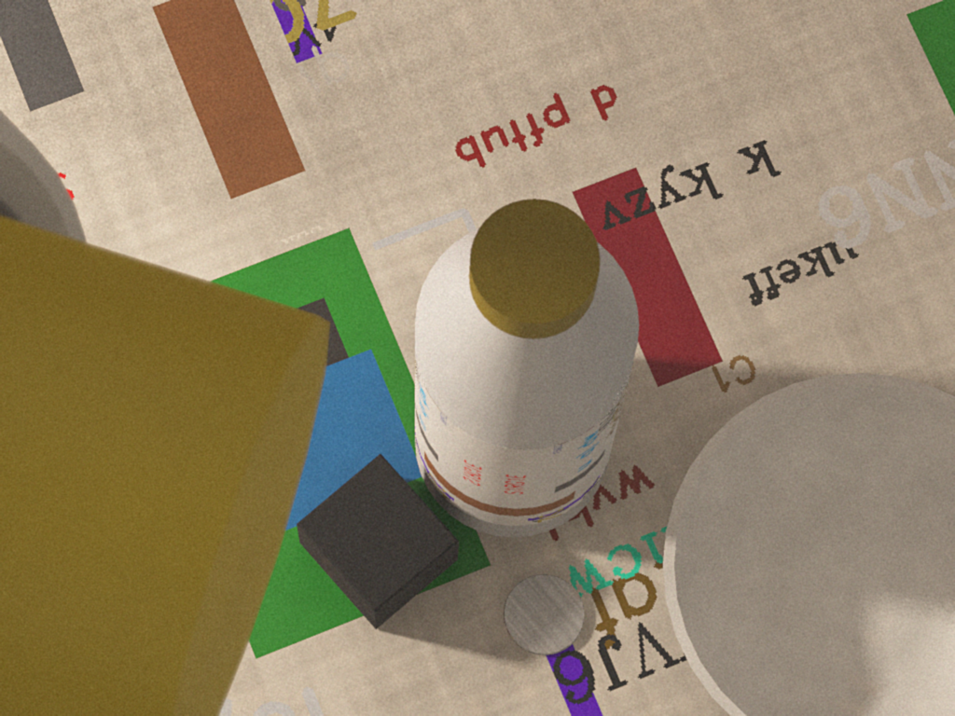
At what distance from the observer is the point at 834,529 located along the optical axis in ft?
2.854

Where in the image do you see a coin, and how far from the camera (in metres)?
[544,614], 0.864 metres

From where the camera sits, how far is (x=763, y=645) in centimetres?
86.0

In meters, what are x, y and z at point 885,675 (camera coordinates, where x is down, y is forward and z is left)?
(0.087, 0.859, -0.112)

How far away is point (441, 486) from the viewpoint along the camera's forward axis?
850 millimetres

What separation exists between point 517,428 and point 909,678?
16.6 centimetres

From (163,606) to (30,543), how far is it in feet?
0.062

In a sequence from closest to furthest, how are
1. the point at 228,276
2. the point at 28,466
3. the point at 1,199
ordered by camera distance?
1. the point at 28,466
2. the point at 1,199
3. the point at 228,276

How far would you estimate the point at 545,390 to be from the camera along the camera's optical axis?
29.35 inches

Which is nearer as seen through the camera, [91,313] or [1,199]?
[91,313]

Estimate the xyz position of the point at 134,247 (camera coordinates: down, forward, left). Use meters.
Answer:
(-0.032, 0.892, 0.098)

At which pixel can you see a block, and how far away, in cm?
[378, 541], 84.5 cm

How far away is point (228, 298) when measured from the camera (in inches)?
16.57

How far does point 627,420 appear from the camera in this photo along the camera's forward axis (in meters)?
0.881

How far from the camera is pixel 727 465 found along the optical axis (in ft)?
2.808

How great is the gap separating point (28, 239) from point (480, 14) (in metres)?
0.503

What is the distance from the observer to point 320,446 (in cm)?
87.8

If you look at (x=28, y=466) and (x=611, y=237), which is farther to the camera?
(x=611, y=237)

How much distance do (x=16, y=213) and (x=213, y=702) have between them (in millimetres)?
96
